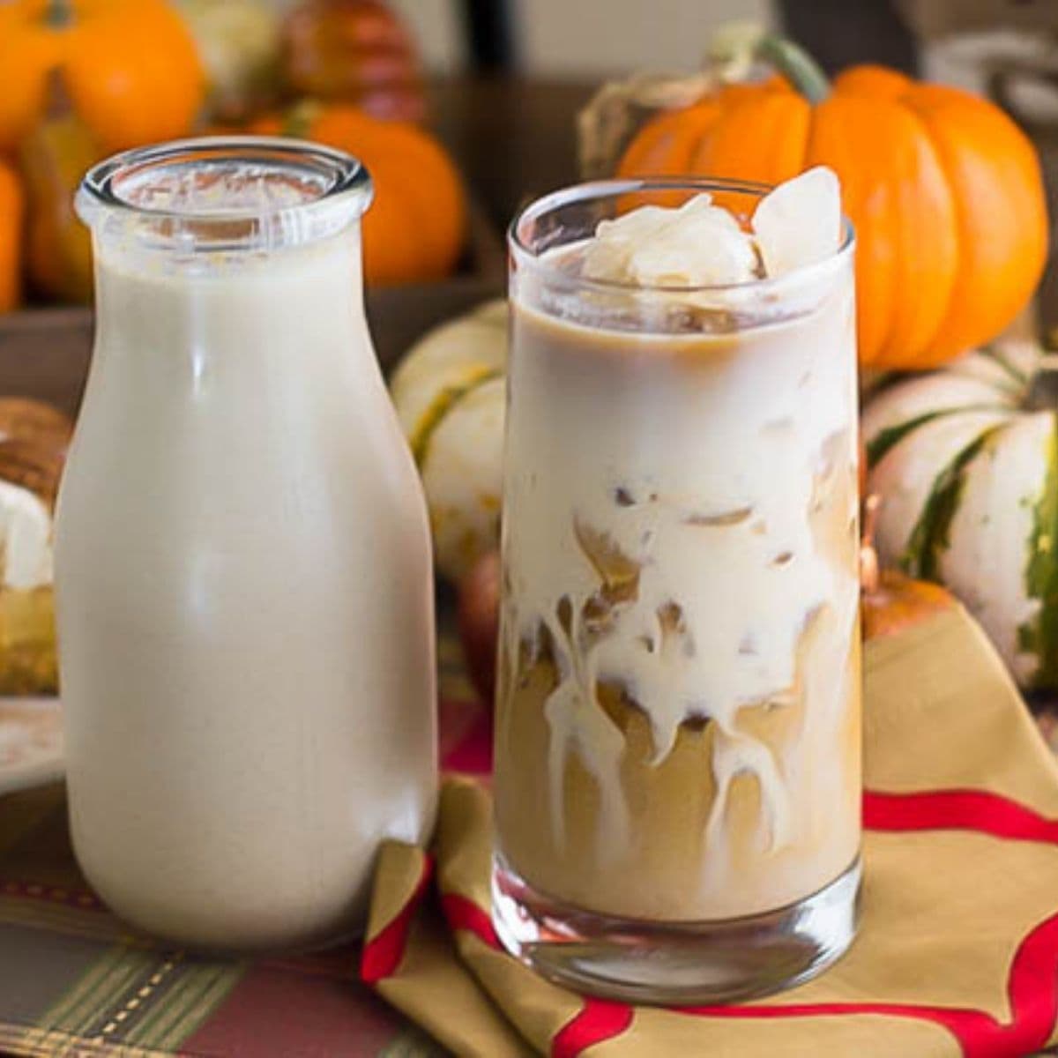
How long would a straight line from the large orange pumpkin at column 892, row 190 to the green striped gourd at column 457, row 429 be, in cm? Answer: 11.8
Based on this photo, what's the distance between the surface at column 738, row 437 and the iced coffee drink at column 677, row 588, in cm? Answer: 2.9
Would the creamer bottle at column 240, row 556 be farther from the viewpoint than the large orange pumpkin at column 892, row 190? Answer yes or no. Answer: no
Who is nearer to the camera, the green striped gourd at column 457, row 429 or the ice cube at column 672, row 247? Answer: ice cube
